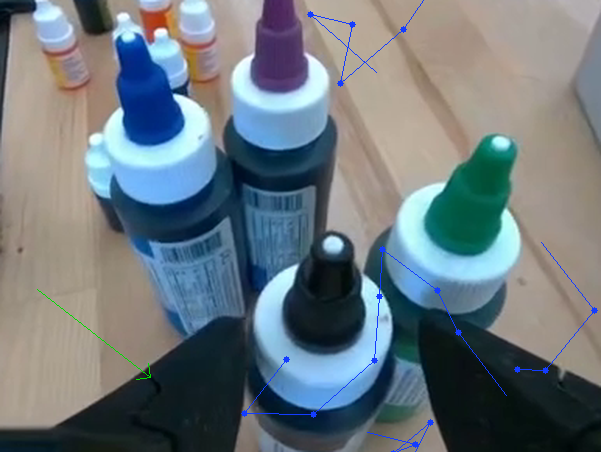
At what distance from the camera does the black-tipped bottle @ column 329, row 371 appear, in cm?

9.2

